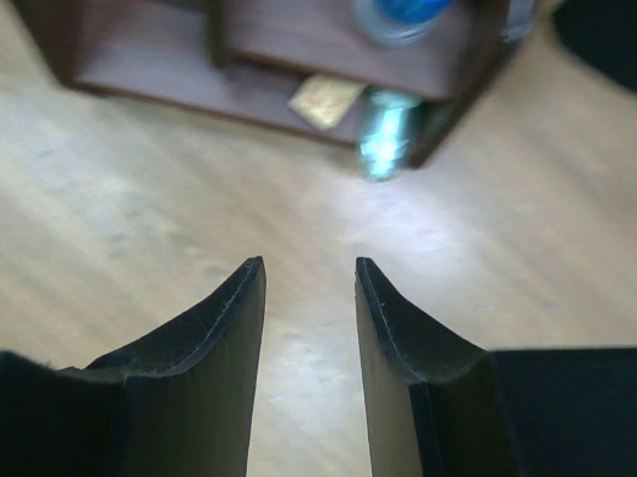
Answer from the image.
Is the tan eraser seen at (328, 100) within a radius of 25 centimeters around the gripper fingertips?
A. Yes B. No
A

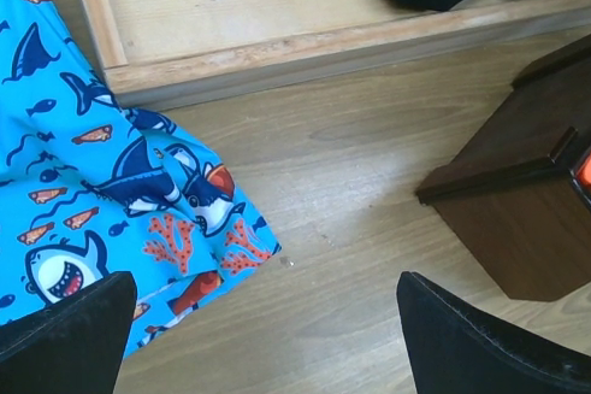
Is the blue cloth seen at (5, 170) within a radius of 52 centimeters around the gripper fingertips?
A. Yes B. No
A

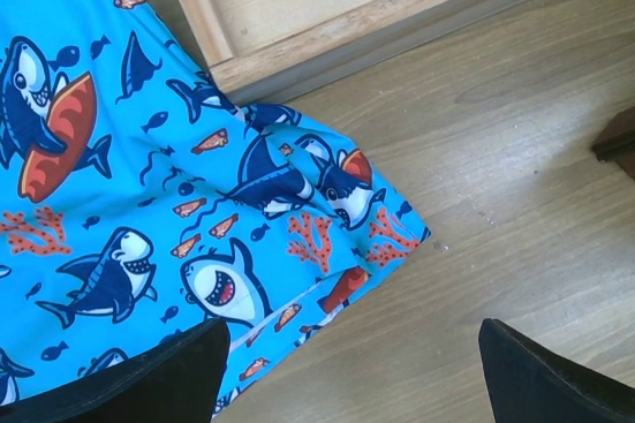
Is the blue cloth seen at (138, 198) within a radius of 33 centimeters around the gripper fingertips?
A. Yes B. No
A

